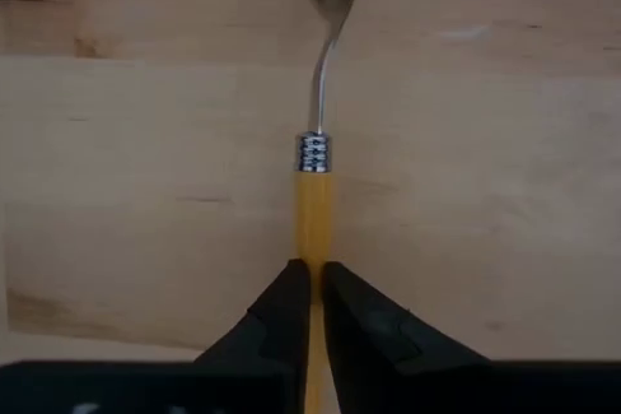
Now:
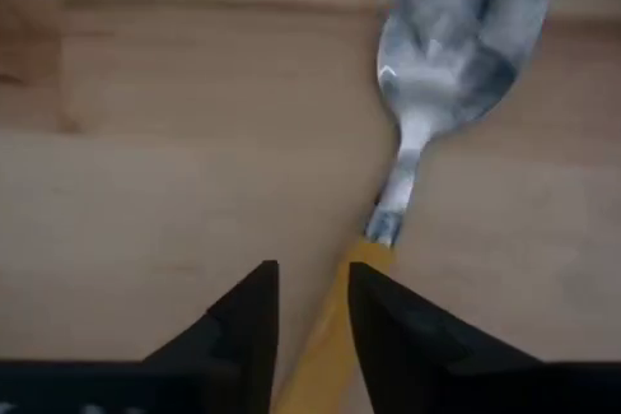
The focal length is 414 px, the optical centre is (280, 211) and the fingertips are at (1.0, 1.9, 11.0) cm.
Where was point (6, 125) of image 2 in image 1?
[21, 48]
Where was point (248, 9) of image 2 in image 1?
out of view
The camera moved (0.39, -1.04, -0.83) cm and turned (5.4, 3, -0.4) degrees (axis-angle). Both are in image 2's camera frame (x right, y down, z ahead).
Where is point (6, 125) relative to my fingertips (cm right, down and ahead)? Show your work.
In image 1: (21, 48)
Lens distortion: small
With the camera's turn undone = (21, 48) rotated by (-5.4, -3, 0.4) degrees = (0, 85)
Parallax in y = 85 - 125 = -40 px
Pixels from centre = 85 - 211 = -126 px
Depth = (focal length * move down - pixels from centre * move ahead) / parallax = (414 * (-1.04) - (-126) * (-0.83)) / (-40) = (-430.56 - 104.58) / (-40) = -535.14 / (-40) = 13.4 cm
Right of the camera = (x - centre x) * depth / focal length = (6 - 280) * 13.4 / 414 = -8.9 cm
Down from the camera = (y - centre y) * depth / focal length = (125 - 211) * 13.4 / 414 = -2.8 cm
Offset = (right, down, depth) - fingertips = (-8.9, -2.8, 13.4) - (1.0, 1.9, 11.0) = (-9.9, -4.7, 2.4) cm
Between the fingers? no
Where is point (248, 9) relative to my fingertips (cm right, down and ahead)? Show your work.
In image 1: out of view, so can't triangulate
Estimated depth ~ 12.6 cm
Right of the camera = (x - centre x) * depth / focal length = (248 - 280) * 12.6 / 414 = -1.0 cm
Down from the camera = (y - centre y) * depth / focal length = (9 - 211) * 12.6 / 414 = -6.1 cm
Offset = (right, down, depth) - fingertips = (-1.0, -6.1, 12.6) - (1.0, 1.9, 11.0) = (-2.0, -8.0, 1.6) cm
Between the fingers? no
